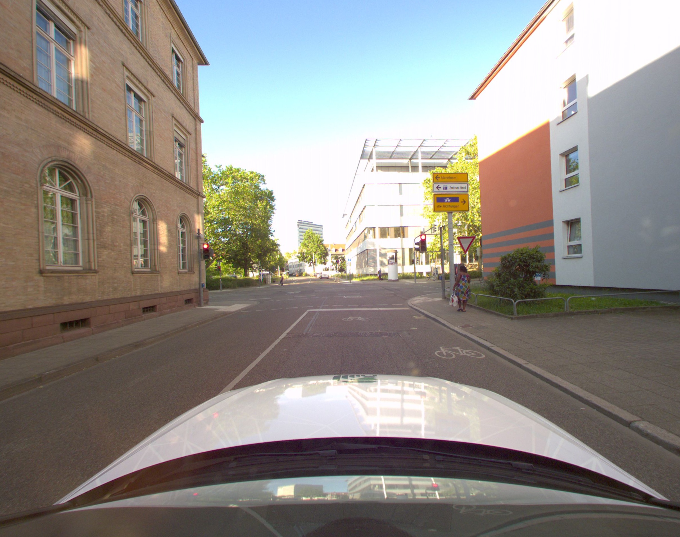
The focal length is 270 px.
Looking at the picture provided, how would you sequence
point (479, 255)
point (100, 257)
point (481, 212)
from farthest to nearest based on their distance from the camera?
1. point (479, 255)
2. point (481, 212)
3. point (100, 257)

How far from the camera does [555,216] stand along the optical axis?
37.2ft

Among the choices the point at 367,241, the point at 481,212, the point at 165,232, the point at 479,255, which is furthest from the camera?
the point at 367,241

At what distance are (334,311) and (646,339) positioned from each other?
27.8 feet

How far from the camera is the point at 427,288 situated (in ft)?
71.4

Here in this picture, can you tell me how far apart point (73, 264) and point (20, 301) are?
6.42 feet

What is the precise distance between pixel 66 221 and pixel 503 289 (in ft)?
43.2

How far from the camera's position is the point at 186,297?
1322 cm

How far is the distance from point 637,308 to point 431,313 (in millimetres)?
5472

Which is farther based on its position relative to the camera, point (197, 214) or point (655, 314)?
point (197, 214)

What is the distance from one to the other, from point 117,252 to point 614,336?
13256mm

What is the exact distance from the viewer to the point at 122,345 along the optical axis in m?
6.65

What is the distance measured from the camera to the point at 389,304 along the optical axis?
12477 millimetres

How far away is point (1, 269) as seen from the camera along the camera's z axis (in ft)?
19.4

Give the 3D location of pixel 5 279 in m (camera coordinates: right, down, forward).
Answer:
(-6.90, 0.23, 5.96)

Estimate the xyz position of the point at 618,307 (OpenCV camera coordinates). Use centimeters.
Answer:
(768, 107, 716)

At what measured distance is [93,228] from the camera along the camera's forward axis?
8226 mm

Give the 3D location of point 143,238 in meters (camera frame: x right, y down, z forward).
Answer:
(-7.69, -1.18, 11.07)

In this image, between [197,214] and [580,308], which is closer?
[580,308]

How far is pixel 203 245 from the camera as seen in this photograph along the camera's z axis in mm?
14310

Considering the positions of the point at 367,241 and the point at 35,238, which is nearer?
the point at 35,238

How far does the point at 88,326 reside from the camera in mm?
7892

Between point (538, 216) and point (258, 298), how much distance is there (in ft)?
54.8
